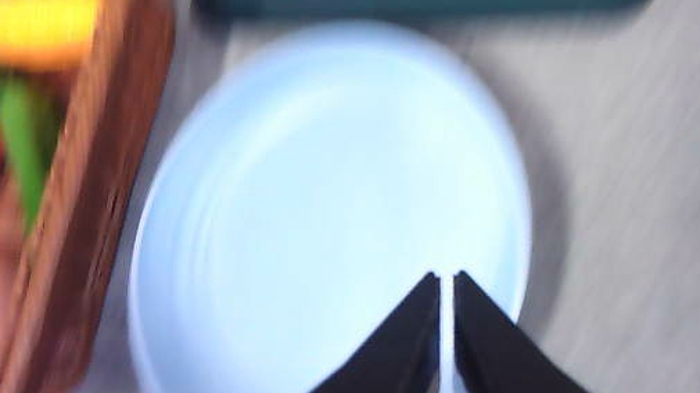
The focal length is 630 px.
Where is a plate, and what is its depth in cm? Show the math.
Location: (347, 168)
Edges: (129, 306), (507, 126)
Size in the image = sqrt((507 - 129)**2 + (306 - 126)**2) = 419 px
Real size ~ 19.4 cm
Depth = focal length * real size / size in the image = 630 * 19.4 / 419 = 29.2 cm
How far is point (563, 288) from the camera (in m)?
0.24
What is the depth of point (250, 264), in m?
0.30
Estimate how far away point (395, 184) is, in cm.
28.3
